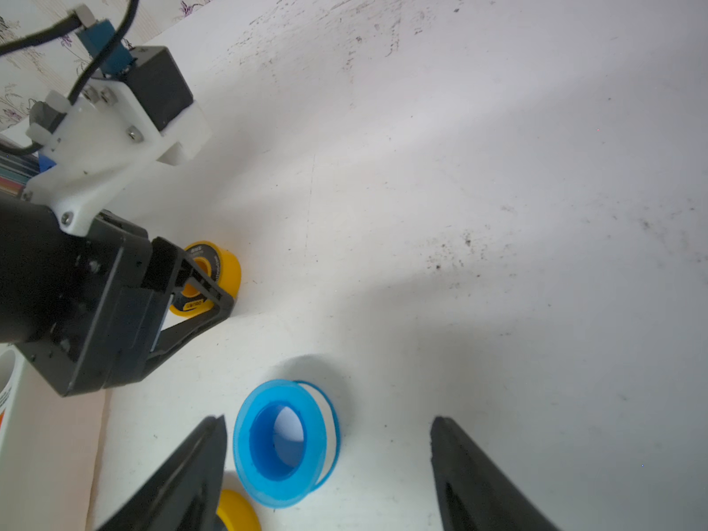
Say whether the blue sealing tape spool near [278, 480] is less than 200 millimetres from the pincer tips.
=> Yes.
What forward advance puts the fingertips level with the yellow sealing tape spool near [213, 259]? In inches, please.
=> 5.2 inches.
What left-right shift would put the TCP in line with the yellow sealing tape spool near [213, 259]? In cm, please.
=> Left by 7.9 centimetres.
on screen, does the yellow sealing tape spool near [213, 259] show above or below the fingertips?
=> Above.
